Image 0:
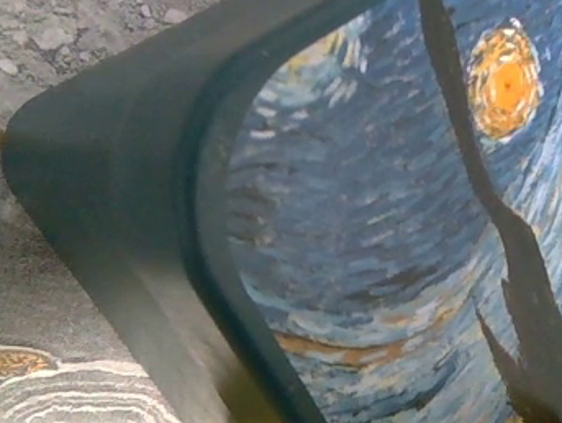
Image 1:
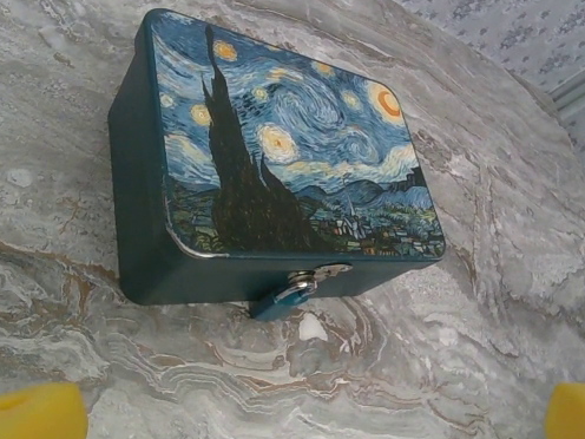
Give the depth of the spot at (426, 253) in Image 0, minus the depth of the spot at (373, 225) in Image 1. -180 mm.
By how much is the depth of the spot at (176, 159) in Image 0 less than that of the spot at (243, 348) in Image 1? 203 mm.
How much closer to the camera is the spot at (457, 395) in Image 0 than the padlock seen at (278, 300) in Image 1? 181 mm.
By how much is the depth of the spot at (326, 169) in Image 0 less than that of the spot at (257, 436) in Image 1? 180 mm.
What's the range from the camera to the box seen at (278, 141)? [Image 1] 232 mm.
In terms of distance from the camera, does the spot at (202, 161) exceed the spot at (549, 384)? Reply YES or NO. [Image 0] NO.
